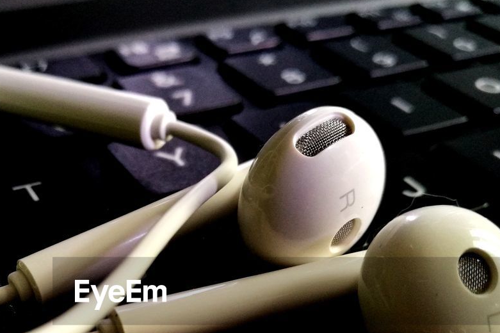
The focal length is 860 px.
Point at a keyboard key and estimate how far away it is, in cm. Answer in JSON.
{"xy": [406, 109], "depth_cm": 10.8}
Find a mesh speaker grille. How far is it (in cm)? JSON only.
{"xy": [321, 137], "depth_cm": 8.1}
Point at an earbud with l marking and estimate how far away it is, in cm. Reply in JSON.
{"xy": [401, 297], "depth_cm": 7.3}
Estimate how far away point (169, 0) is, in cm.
11.8
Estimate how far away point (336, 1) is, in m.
0.13
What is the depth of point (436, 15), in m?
0.13
